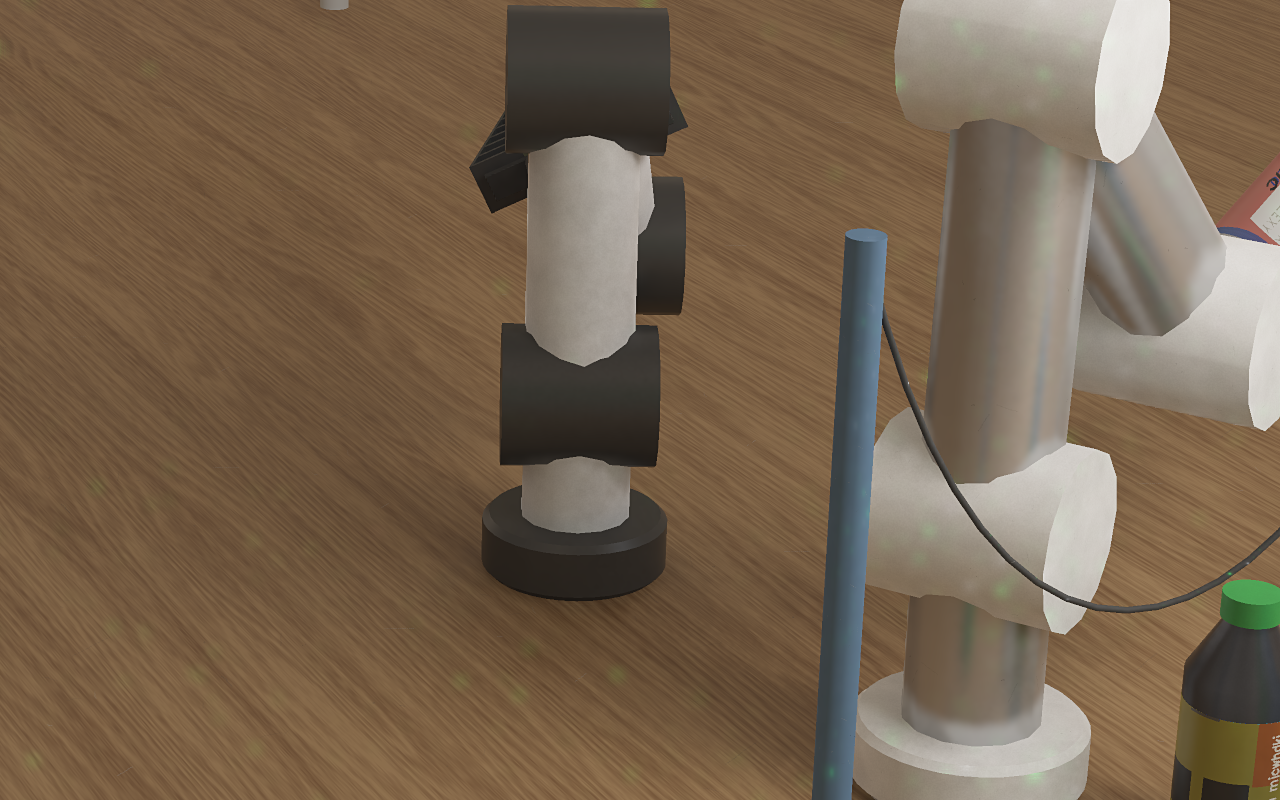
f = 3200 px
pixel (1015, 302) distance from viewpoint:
155 centimetres
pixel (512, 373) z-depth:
183 centimetres
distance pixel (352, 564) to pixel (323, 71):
111 centimetres
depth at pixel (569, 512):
187 centimetres
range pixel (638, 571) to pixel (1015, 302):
40 centimetres
